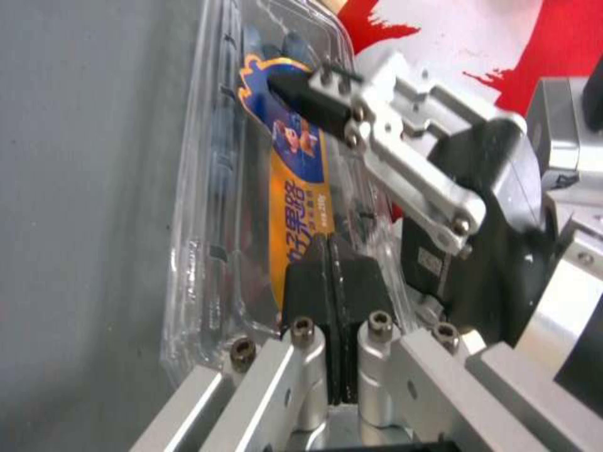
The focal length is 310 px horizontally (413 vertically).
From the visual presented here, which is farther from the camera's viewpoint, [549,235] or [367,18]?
[367,18]

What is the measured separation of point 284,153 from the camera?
0.16 m

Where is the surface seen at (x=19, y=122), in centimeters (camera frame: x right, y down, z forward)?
(-9.9, -2.8, 10.7)

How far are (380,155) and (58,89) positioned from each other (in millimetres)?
128

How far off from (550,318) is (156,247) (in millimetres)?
149

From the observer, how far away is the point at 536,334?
0.354 ft

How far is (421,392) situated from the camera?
0.230ft

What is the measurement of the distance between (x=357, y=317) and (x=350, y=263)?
24mm

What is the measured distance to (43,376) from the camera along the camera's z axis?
8.8cm

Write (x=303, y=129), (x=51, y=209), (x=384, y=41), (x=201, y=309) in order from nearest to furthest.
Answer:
(x=51, y=209) < (x=201, y=309) < (x=303, y=129) < (x=384, y=41)

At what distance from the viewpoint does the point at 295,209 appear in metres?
0.15

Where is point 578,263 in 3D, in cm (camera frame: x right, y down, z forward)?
(9.6, 0.9, 10.3)

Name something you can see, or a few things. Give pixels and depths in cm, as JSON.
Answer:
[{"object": "stickered lid", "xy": [295, 189], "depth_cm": 15.4}]

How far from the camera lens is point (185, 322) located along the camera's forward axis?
121 millimetres

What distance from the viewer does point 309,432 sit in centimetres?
9.6

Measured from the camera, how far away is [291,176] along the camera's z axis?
0.507 feet

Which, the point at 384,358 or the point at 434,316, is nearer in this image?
the point at 384,358

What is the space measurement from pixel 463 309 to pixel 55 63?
0.19m
